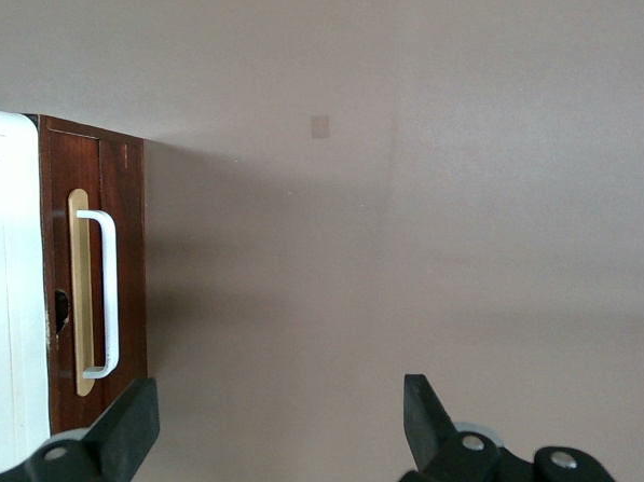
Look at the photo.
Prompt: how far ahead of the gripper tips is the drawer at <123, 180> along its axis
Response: 13.6 inches.

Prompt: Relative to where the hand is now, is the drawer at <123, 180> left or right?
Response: Left.

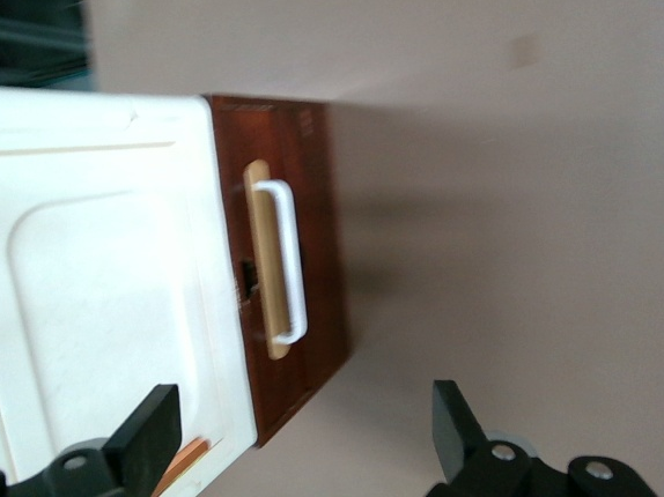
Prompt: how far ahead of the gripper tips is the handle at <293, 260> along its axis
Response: 11.1 inches.

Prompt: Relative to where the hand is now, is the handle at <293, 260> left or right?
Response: Left.

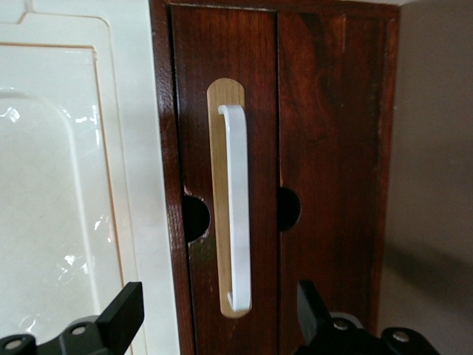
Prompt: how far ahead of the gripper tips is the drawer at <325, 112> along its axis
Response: 3.7 inches.

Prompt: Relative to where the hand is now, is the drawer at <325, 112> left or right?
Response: Right.

